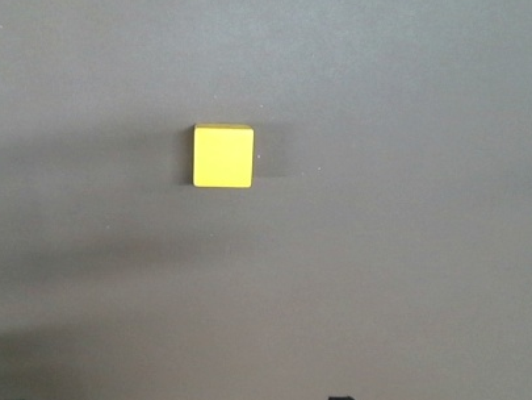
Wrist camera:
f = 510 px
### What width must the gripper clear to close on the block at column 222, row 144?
The block at column 222, row 144: about 4.9 cm.

